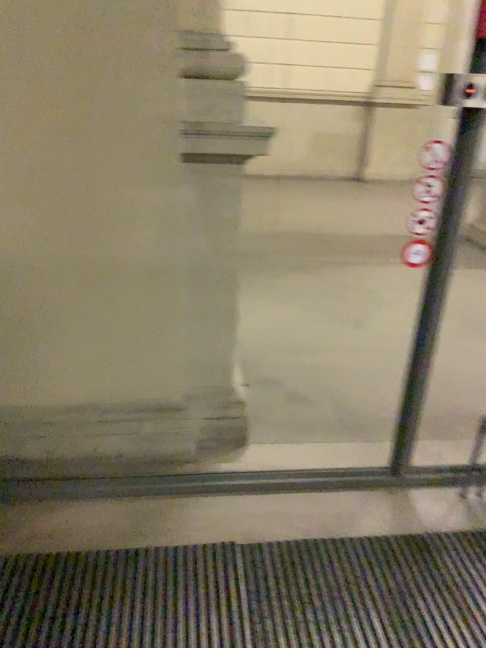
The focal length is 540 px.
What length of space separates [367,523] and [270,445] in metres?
0.56

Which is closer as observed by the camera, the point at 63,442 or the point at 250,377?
the point at 63,442

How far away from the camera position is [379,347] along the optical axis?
3316 millimetres

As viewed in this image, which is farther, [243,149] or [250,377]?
[250,377]

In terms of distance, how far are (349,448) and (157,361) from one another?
0.95 m

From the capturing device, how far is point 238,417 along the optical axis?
2.36 m

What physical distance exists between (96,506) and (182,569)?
432 millimetres

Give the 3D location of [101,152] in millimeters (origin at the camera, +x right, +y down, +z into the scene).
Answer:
(-471, -552, 1796)

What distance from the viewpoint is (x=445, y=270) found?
1.80m

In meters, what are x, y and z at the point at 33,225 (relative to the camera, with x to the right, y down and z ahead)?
(-0.73, -0.32, 1.87)

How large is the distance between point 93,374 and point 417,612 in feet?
4.60

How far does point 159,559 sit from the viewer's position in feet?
5.79

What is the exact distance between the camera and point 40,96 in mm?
1708

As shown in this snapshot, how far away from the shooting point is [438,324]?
6.16 ft

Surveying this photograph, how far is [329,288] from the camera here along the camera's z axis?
4258 mm

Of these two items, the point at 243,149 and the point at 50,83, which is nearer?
the point at 50,83

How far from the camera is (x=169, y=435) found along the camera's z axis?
7.34ft

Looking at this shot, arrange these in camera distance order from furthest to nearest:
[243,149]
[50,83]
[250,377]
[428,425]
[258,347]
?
[258,347], [250,377], [428,425], [243,149], [50,83]

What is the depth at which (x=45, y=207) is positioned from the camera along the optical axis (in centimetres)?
185

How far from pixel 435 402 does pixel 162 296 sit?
61.4 inches

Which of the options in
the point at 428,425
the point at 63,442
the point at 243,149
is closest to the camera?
the point at 243,149

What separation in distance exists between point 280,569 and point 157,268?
3.69ft

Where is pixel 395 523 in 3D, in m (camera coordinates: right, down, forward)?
(0.56, 0.76, 1.97)
